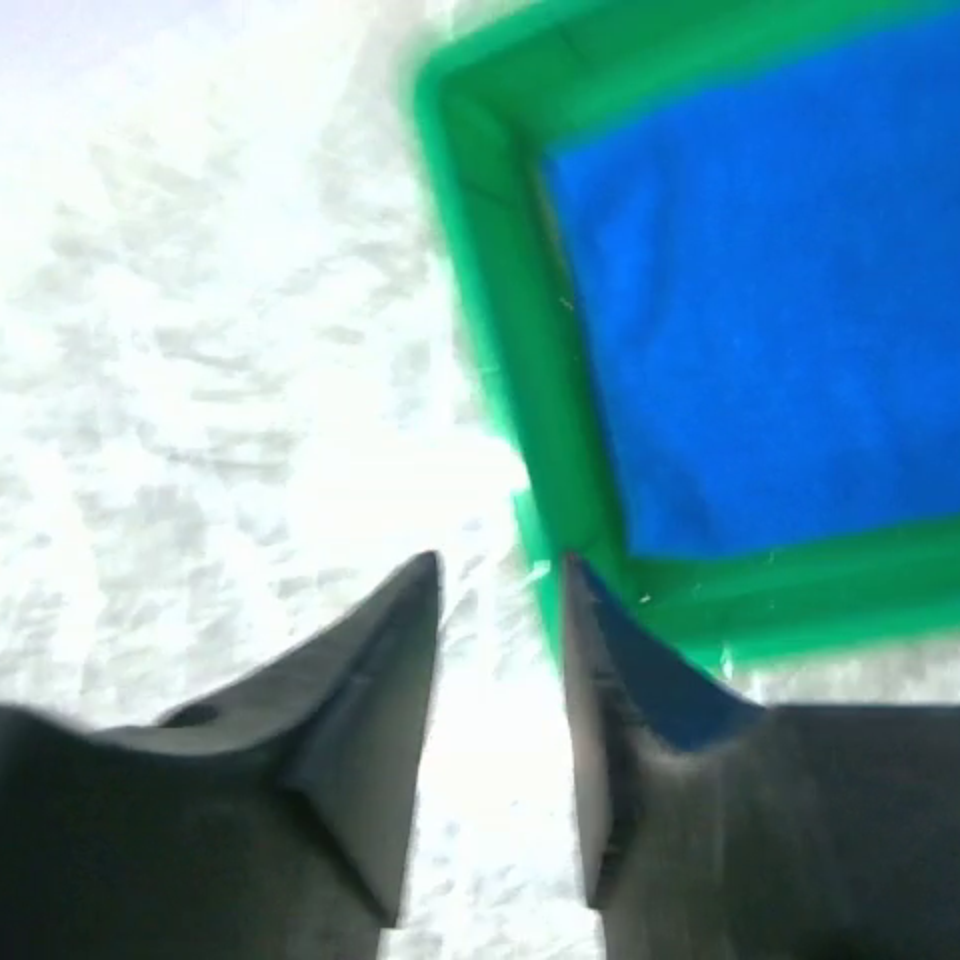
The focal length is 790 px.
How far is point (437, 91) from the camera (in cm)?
28.3
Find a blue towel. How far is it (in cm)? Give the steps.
Position in the image: (863, 259)
Endpoints: (840, 44), (923, 517)
Span in the image = √((923 − 840)² + (517 − 44)²) = 480 px
Real span ≈ 17.2 cm
Depth = focal length × real span ÷ span in the image = 790 × 17.2 ÷ 480 = 28.3 cm
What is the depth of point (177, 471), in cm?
41.3
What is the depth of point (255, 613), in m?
0.405
